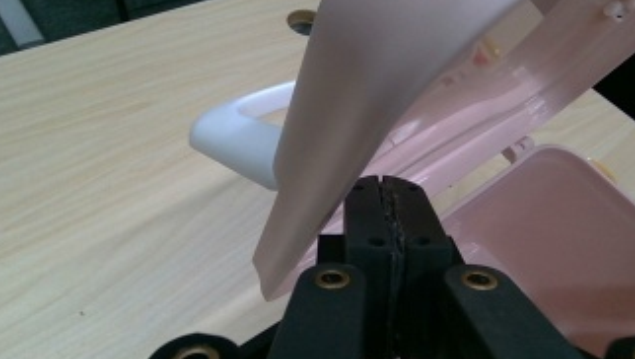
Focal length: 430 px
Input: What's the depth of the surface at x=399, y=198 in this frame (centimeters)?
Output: It's roughly 10.1 centimetres from the lens.
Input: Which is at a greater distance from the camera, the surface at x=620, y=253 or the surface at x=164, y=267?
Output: My answer is the surface at x=164, y=267.
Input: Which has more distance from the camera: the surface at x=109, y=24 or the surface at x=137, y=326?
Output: The surface at x=109, y=24 is the more distant one.
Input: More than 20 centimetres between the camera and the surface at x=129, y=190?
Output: yes
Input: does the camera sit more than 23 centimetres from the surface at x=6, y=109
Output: yes
